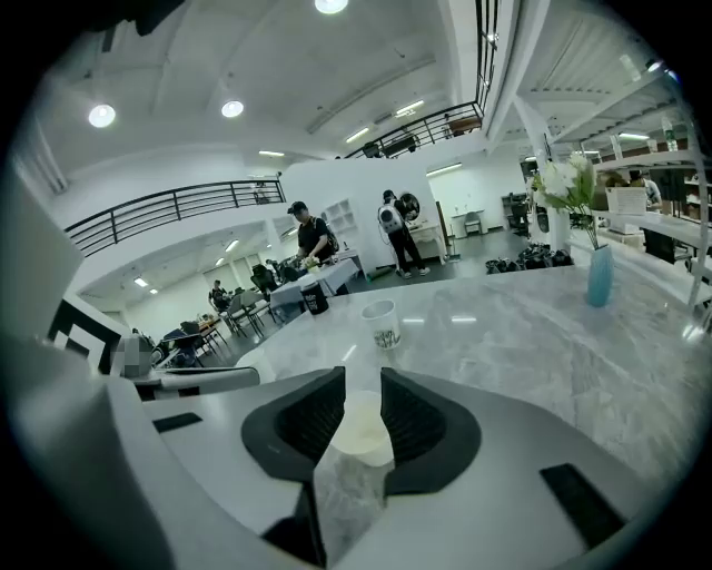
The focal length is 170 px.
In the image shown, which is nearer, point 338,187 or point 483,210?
point 338,187

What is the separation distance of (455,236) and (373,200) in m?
3.078

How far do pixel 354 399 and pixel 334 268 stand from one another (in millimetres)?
1419

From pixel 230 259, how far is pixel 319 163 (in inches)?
175.96

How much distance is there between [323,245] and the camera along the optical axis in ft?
6.500

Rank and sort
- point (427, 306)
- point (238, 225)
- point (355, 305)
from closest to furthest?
point (427, 306) → point (355, 305) → point (238, 225)

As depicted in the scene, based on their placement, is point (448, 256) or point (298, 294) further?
point (448, 256)

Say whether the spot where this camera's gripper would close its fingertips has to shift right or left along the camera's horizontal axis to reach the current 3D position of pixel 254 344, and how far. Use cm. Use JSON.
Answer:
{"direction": "left", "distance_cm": 175.5}

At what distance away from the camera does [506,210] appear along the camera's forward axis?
12.659 ft

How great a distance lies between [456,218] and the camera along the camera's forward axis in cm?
459.4

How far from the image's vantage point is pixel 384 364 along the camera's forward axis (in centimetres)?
30.1

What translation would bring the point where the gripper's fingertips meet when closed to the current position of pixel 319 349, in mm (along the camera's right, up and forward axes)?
(-98, -109, 316)

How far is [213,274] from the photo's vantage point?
16.747 ft

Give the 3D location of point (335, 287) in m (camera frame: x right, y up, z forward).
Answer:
(-0.209, -0.001, 1.437)

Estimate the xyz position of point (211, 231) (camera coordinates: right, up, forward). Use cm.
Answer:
(-337.8, 129.8, 300.6)

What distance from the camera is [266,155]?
469.8cm

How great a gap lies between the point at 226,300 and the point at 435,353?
5.337 meters

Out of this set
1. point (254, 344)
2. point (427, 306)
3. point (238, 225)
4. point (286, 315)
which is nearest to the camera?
point (427, 306)

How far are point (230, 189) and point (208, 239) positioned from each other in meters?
1.428

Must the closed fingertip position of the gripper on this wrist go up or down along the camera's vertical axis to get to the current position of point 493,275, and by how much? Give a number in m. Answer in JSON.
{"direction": "up", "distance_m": 0.093}

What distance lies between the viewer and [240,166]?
149.96 inches

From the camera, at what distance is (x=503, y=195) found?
12.316 feet

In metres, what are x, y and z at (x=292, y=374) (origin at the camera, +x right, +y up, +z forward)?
(-0.157, -0.202, 0.350)

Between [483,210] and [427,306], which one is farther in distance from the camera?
[483,210]

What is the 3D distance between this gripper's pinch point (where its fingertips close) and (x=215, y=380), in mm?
125

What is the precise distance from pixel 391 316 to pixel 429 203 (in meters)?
3.521

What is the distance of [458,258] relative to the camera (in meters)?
2.993
